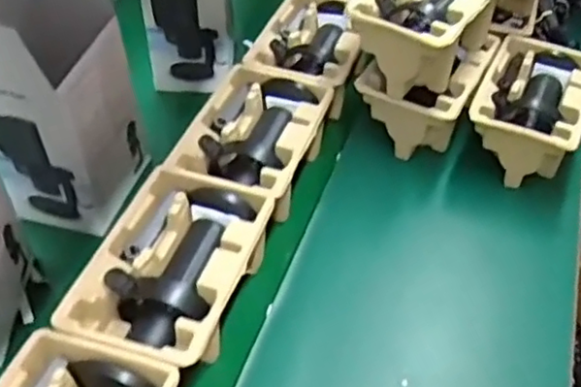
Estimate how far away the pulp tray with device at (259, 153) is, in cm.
85.0
